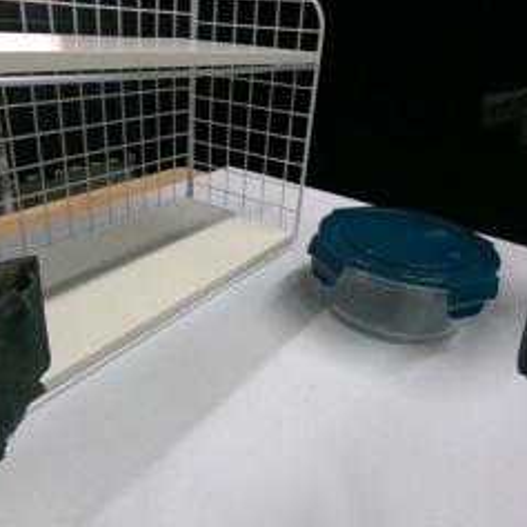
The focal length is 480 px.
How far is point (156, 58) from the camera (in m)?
0.284
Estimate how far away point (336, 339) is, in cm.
38.7
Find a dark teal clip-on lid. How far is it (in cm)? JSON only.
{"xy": [410, 247], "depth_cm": 41.2}
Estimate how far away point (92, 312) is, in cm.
36.9
